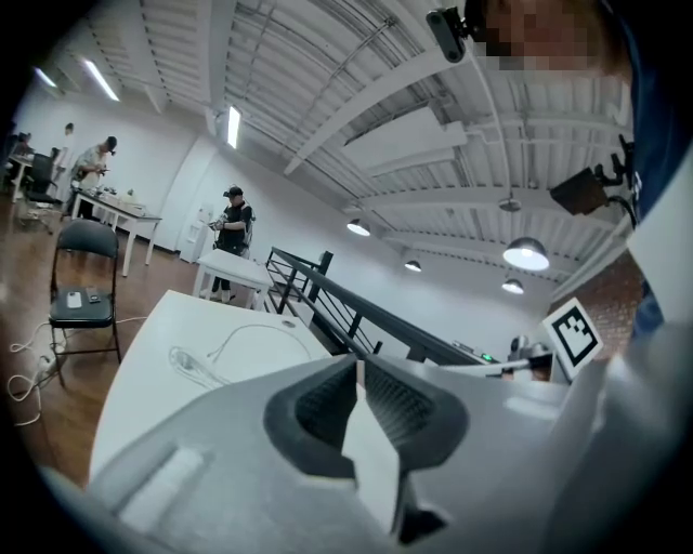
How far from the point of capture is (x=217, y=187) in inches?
97.05

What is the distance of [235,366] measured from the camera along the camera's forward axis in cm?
32.2

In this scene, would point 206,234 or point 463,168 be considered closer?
point 463,168

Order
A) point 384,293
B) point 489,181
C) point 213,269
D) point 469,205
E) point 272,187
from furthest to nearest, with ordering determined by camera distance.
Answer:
point 384,293, point 272,187, point 469,205, point 489,181, point 213,269

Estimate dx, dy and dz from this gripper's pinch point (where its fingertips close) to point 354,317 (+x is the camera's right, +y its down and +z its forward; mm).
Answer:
(78, 954, 3584)

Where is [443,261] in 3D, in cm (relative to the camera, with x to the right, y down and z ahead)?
(287.2, -40.1, 466.7)

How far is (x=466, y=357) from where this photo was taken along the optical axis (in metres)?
0.402

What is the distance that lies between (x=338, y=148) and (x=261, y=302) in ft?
8.296

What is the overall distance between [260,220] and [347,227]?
2173mm

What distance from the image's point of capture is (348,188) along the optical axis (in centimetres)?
349.5

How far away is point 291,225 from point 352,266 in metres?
1.980

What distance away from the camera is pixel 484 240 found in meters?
3.058

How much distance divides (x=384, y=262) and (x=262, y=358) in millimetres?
4990

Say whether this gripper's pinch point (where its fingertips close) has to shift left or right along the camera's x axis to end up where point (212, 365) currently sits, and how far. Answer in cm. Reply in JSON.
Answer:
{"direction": "left", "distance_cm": 33.0}

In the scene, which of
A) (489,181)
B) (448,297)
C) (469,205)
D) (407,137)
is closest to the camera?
(407,137)

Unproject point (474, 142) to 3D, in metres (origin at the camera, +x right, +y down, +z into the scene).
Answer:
(1.313, -1.404, 1.186)

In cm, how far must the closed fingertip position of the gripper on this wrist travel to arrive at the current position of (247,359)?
42.3

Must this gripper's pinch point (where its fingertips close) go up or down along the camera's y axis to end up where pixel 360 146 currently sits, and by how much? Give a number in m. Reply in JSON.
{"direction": "up", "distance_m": 1.719}

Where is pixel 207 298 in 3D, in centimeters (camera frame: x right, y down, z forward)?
(-158.2, 26.5, 144.8)

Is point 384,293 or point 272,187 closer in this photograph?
point 272,187

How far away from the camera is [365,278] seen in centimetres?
492.7

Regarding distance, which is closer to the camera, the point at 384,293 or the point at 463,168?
the point at 463,168

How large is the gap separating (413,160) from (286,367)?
2303 millimetres

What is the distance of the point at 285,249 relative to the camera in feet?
11.612

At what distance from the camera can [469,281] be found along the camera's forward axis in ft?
13.119

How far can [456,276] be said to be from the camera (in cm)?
428.6

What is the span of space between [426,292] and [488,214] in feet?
9.825
